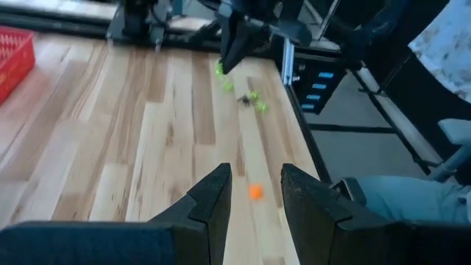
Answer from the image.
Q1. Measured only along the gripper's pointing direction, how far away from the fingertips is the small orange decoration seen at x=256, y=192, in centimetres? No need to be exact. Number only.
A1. 23

